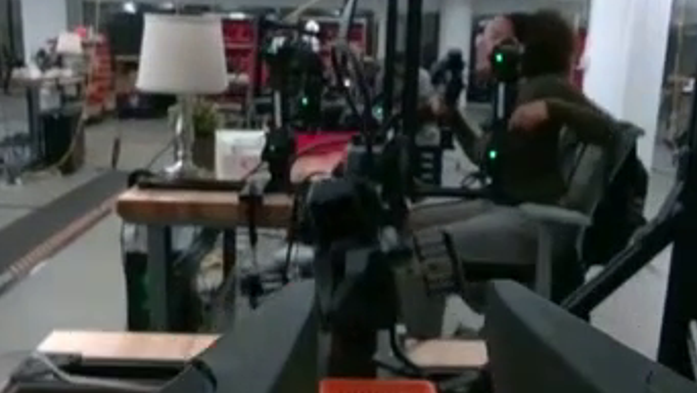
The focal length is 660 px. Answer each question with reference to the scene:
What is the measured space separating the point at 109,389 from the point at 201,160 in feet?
4.302

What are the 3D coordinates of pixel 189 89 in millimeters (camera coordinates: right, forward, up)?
(-422, 1751, 284)

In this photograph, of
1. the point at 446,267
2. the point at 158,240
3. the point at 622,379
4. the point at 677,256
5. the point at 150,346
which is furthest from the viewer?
the point at 158,240

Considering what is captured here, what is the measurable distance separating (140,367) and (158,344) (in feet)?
0.185

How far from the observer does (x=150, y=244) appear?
1.881 metres

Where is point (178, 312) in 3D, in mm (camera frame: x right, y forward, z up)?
(-534, 2083, -363)

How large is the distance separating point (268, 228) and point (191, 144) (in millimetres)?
432

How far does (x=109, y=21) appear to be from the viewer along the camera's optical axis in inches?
202.76

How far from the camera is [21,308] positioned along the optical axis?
288.7 cm

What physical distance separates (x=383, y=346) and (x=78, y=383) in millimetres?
338

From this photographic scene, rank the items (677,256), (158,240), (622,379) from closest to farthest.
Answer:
(622,379)
(677,256)
(158,240)

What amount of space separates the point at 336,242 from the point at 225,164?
1.415 m

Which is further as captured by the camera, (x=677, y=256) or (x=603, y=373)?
(x=677, y=256)

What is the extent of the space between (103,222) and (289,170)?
2679 millimetres

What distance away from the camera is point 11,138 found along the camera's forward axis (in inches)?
198.04

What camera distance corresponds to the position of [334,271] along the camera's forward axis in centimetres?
59.0

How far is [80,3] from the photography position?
16.750 ft

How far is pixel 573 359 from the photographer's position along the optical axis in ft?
0.248

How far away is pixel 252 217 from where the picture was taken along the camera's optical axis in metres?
1.685

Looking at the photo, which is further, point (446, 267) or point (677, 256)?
point (677, 256)

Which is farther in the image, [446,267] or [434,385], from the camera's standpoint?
[434,385]

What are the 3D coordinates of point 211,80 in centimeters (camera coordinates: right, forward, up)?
(-36.5, 176.6, 30.8)

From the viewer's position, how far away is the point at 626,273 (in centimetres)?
69.4
